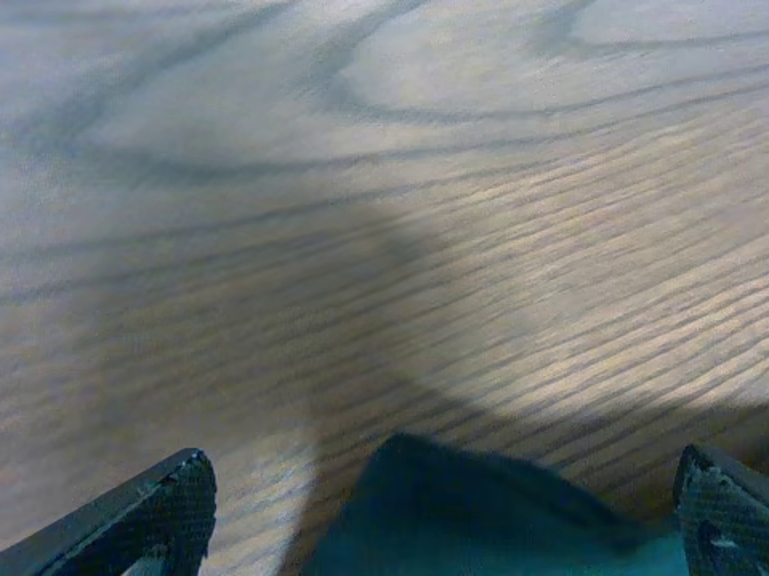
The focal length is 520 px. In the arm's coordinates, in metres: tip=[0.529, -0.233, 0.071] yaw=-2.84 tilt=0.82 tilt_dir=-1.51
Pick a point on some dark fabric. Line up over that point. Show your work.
Dark fabric: at (450, 512)
Going straight down, the gripper lands at: (374, 469)
Offset right in the image ≈ 0.024 m
Offset up in the image ≈ -0.013 m
Image right, in the arm's axes = (cos(yaw), sin(yaw)) = (cos(-2.84), sin(-2.84)) = (-0.955, -0.297)
Image up, in the arm's axes = (-sin(yaw), cos(yaw)) = (0.297, -0.955)
Move = offset right · image right + offset up · image up = 0.024 · (-0.955, -0.297) + (-0.013) · (0.297, -0.955) = (-0.027, 0.005) m
Goal = tip + move = (0.529, -0.233) + (-0.027, 0.005) = (0.502, -0.228) m
Distance to move = √((-0.027)² + 0.005²) = 0.027 m
Lined up to begin with (within 0.02 m)? 0.027 ≥ 0.02, so no
